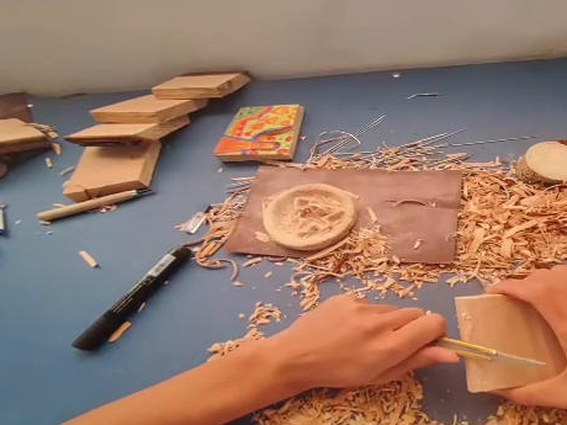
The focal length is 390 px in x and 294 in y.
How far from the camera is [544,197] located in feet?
1.042

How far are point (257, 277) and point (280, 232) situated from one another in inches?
2.42

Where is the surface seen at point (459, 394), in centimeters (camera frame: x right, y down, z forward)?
(12.4, 17.9, 24.6)

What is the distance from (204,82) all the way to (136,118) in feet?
0.349

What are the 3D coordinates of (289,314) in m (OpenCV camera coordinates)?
(0.005, 0.119, 0.345)

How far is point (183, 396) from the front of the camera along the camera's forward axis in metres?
0.274

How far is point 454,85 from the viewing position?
0.486 m

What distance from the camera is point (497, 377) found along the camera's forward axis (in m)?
0.213

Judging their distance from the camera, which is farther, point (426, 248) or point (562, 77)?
point (562, 77)

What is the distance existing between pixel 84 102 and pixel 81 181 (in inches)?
11.26

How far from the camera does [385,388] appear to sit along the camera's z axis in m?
0.268

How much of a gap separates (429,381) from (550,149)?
308mm

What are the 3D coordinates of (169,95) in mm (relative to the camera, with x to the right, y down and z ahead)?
(-130, -192, 583)

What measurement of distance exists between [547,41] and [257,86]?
0.407 m

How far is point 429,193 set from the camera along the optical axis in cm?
36.4

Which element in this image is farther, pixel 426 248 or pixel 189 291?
pixel 189 291

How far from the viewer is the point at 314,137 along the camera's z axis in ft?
1.630

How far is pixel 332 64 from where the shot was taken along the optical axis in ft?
1.935

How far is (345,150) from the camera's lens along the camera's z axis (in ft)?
1.517

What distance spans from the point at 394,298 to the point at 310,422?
137mm
